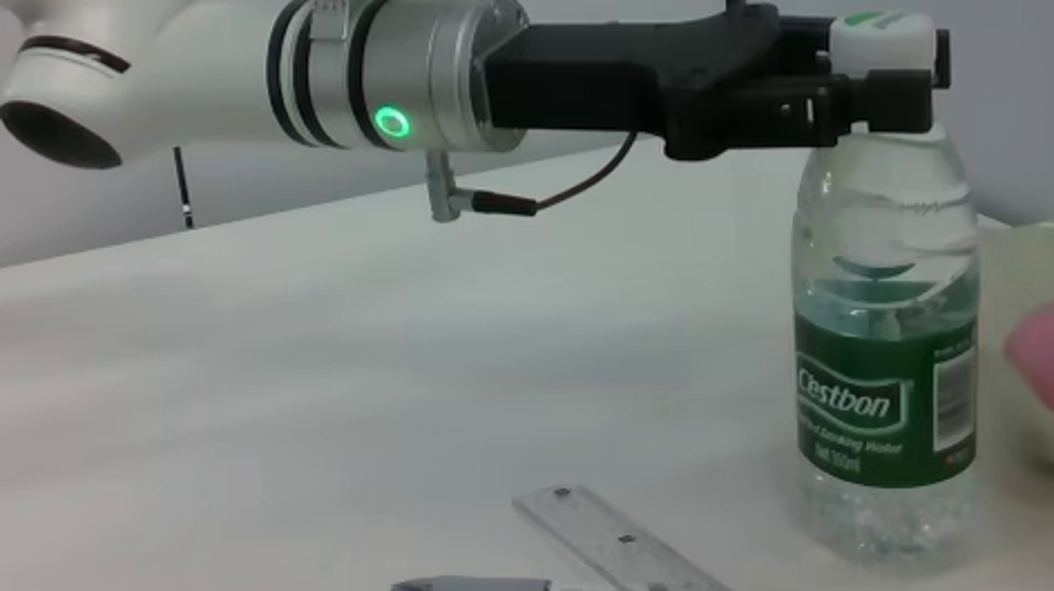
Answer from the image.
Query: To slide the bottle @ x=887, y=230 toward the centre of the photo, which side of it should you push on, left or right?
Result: Right.
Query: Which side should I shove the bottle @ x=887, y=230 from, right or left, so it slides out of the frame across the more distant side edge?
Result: Right.
